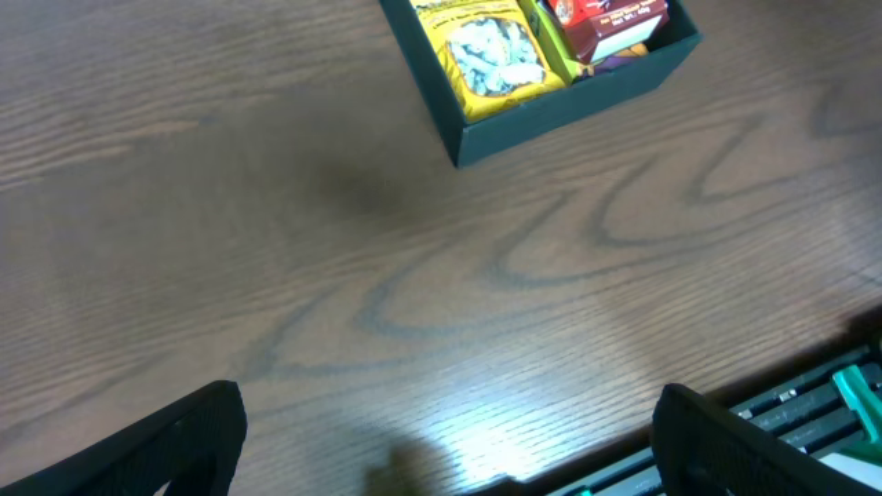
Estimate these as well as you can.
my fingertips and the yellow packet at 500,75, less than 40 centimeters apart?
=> Yes
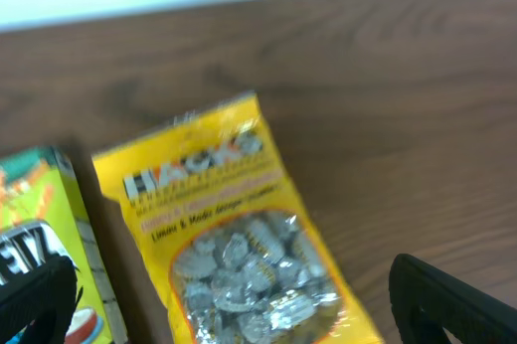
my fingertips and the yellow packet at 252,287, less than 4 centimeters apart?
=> No
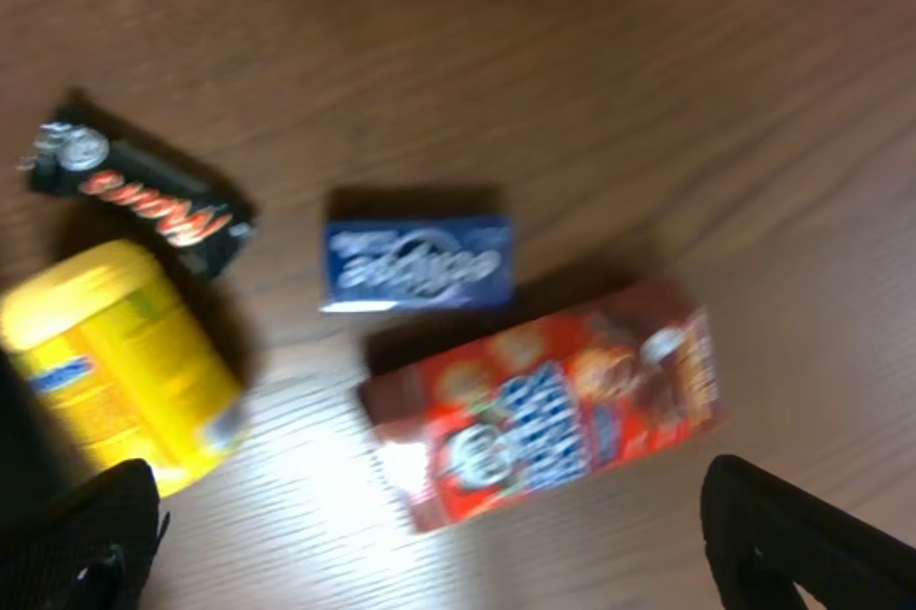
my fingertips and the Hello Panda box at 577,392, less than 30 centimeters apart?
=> Yes
